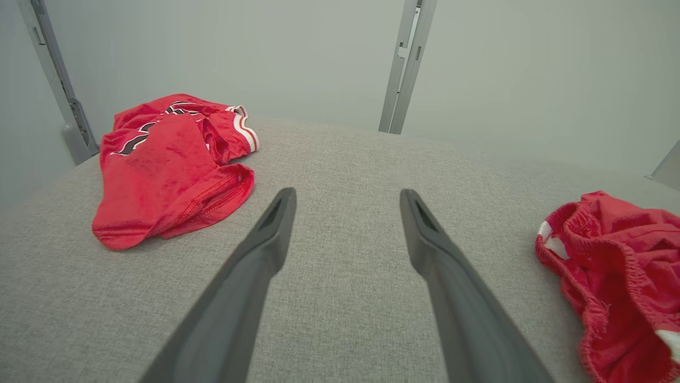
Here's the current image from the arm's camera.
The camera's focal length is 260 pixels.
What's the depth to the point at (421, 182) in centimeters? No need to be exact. About 34 centimetres.
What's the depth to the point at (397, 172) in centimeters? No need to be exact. About 35 centimetres.
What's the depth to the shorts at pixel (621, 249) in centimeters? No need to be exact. About 19 centimetres.
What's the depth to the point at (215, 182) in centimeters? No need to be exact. About 25 centimetres.
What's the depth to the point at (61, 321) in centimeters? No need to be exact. About 17 centimetres.
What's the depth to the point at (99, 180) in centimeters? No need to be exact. About 29 centimetres.
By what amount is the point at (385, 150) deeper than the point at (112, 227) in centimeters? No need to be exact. About 20 centimetres.
